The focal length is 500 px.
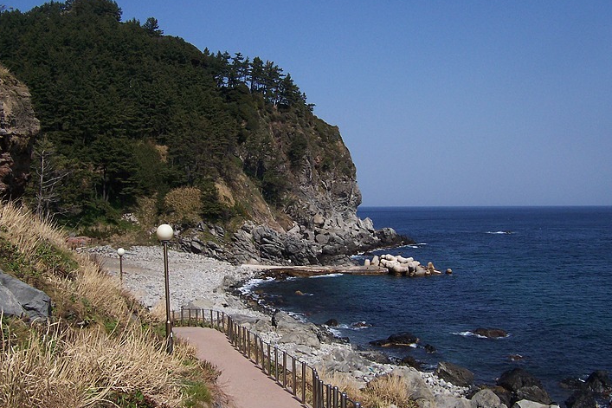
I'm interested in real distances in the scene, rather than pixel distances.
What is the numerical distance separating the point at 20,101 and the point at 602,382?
78.5 ft

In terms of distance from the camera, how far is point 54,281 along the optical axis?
33.5 ft

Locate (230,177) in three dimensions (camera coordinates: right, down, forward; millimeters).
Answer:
(-9263, -3298, 61985)

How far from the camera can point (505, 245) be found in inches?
3123

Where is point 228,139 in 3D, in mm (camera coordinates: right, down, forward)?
(-9710, -8179, 63552)

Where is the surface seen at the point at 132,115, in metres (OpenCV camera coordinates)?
(-19.63, -10.01, 57.21)

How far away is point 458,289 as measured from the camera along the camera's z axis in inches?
1665

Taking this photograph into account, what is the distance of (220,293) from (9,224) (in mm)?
25126

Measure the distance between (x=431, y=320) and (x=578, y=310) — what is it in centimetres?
1064

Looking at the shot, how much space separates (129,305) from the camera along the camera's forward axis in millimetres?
13041

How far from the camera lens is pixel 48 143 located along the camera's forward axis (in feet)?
121

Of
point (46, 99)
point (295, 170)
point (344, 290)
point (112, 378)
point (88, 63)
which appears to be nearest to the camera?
point (112, 378)

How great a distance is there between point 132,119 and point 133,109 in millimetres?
1214

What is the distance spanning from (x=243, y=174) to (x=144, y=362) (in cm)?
5878

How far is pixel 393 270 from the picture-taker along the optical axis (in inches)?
1981

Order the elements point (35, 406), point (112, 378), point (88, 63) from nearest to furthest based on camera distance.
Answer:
point (35, 406) < point (112, 378) < point (88, 63)

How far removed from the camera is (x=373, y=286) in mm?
44093

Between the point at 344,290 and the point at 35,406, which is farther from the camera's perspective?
the point at 344,290

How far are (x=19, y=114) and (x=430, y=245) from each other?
69765 mm

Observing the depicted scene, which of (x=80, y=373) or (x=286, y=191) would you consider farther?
(x=286, y=191)

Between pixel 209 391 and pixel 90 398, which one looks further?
pixel 209 391

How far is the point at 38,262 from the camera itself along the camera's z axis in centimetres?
1049

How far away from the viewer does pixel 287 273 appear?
1870 inches
